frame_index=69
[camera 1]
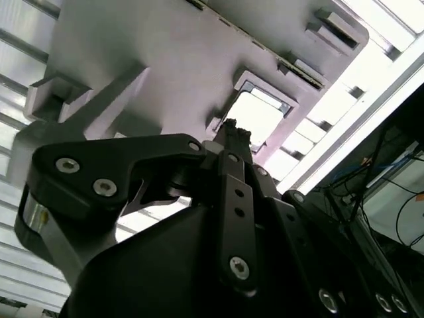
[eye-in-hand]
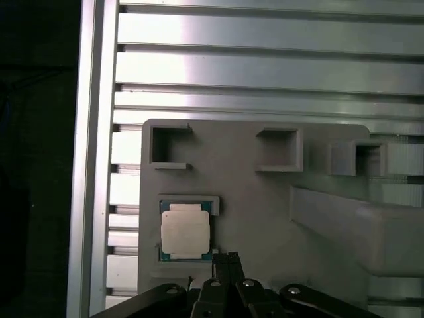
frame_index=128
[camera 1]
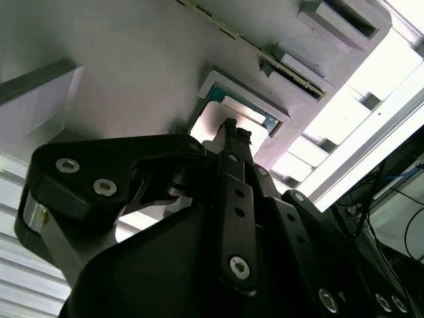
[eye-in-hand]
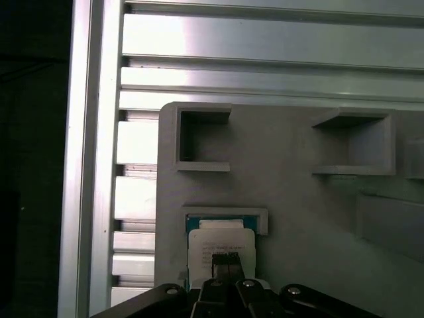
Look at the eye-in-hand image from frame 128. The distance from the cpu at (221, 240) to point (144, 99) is 4.5 inches.
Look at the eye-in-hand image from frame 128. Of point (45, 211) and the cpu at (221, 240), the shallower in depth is the cpu at (221, 240).
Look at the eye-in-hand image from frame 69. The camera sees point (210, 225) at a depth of 9.5 inches.
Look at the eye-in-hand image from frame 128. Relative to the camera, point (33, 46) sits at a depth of 40.1 inches.
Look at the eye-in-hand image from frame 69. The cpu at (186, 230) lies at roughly 9.2 inches from the camera.
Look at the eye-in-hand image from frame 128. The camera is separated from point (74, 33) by 7.5 inches.
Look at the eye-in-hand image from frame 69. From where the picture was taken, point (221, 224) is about 9.8 inches away.
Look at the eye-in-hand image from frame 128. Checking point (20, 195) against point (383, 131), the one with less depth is point (383, 131).
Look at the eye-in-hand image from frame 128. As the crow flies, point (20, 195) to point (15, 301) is 15.9 inches.
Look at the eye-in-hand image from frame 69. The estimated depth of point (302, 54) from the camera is 10.3 inches.
